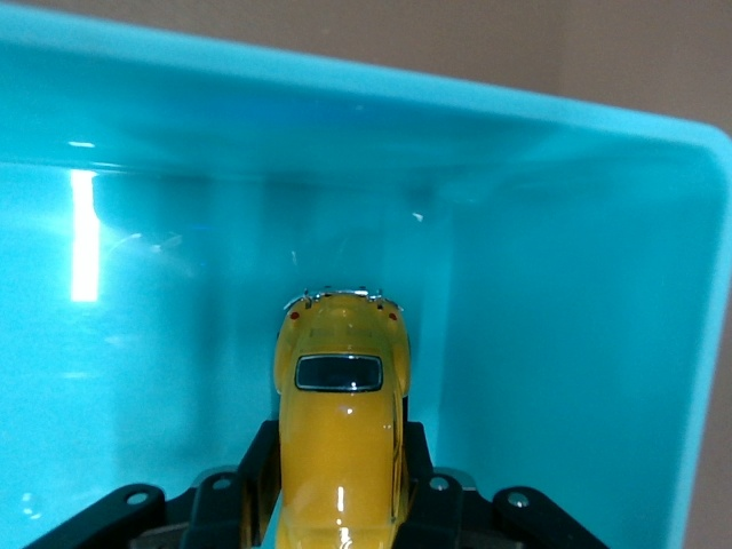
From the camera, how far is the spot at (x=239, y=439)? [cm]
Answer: 17.1 cm.
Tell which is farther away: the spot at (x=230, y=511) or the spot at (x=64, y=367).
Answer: The spot at (x=64, y=367).
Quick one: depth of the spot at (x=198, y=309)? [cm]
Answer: 16.0 cm.
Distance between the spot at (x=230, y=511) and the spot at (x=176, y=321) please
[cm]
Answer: 7.8 cm.
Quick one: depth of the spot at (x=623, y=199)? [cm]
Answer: 11.1 cm.
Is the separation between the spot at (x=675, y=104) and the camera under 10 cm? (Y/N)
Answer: N.
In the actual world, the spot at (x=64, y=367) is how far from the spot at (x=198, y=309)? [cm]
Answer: 4.7 cm.
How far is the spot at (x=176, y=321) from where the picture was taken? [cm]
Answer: 15.8 cm.
